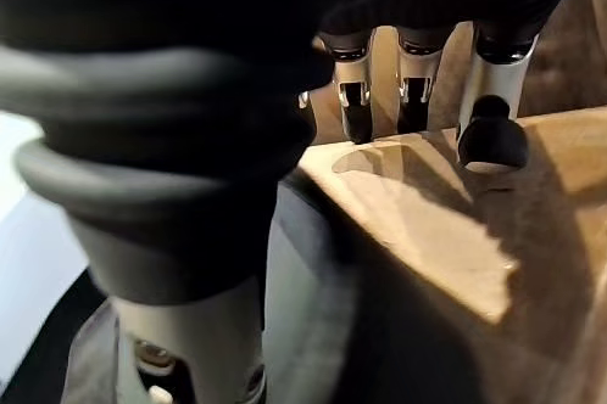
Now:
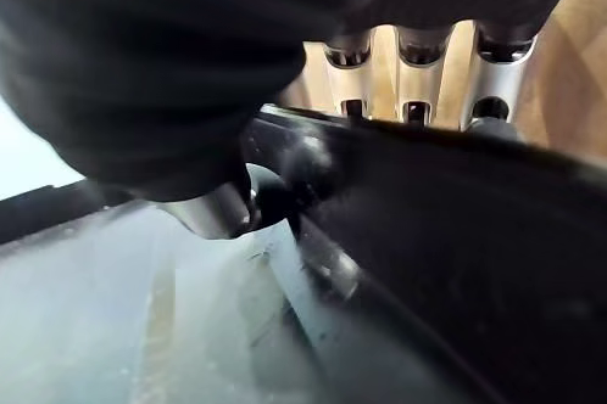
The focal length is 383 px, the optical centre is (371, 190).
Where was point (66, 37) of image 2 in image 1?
on the gripper
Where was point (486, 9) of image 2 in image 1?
on the gripper
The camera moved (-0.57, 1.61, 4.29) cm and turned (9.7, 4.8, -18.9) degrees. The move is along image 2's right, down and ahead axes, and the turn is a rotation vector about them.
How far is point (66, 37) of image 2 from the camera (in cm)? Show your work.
In image 1: it moves with the camera, so can't triangulate
Depth: about 5.2 cm
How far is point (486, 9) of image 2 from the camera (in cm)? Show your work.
In image 1: it moves with the camera, so can't triangulate
Depth: about 8.0 cm
